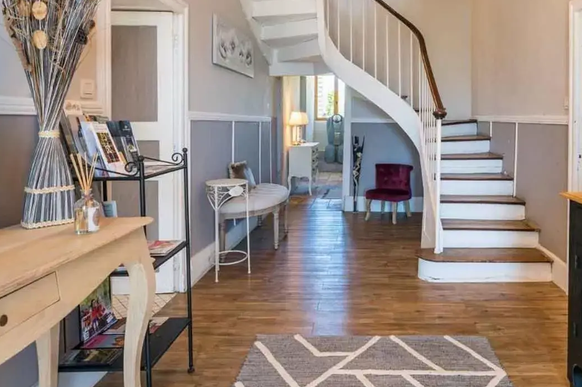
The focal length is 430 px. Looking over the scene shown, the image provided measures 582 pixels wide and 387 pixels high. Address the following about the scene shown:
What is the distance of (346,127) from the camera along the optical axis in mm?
6104

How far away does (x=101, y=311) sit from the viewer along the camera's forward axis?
2.32 meters

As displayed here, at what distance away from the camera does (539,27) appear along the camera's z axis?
10.4 ft

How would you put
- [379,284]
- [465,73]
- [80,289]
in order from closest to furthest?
[80,289], [379,284], [465,73]

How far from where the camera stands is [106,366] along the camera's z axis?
200 centimetres

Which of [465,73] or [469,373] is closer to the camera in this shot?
[469,373]

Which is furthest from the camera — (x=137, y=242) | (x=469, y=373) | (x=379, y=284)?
(x=379, y=284)

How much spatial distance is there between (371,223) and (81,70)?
3.93 meters

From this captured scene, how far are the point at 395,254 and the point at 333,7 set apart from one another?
127 inches

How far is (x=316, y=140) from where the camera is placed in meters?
10.8

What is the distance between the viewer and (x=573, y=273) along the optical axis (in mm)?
1890

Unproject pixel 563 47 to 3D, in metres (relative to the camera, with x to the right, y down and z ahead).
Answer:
(2.04, -1.08, 2.81)

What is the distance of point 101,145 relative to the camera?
1.94 m

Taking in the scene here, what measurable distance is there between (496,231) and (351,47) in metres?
2.66

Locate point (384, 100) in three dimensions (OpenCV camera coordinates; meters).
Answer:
(1.03, -1.01, 4.49)

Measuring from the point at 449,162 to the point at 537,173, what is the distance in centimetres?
99

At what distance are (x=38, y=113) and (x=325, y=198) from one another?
5.92 metres

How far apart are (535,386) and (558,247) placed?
4.77 ft

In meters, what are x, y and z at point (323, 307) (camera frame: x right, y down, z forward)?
(0.25, 0.76, 3.11)

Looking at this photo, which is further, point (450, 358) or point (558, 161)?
point (558, 161)

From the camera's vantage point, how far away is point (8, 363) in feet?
6.34

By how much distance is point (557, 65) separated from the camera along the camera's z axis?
292 centimetres

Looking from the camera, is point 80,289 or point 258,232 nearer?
point 80,289
